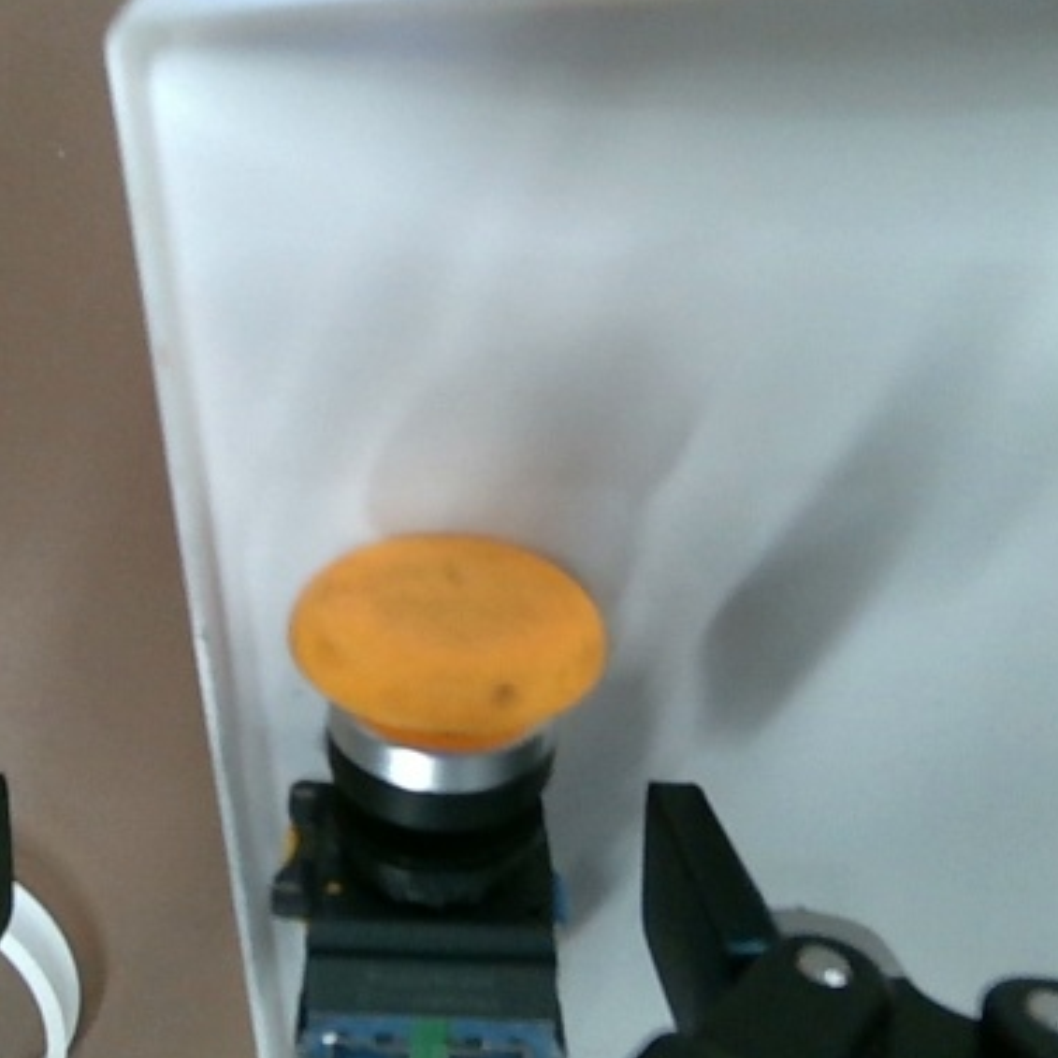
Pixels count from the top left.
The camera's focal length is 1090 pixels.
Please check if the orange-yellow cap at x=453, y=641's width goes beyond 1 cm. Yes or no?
yes

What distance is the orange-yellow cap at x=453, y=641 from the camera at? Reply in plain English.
13.6 cm from the camera.

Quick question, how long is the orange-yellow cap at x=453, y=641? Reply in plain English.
I'd say 4.1 cm.

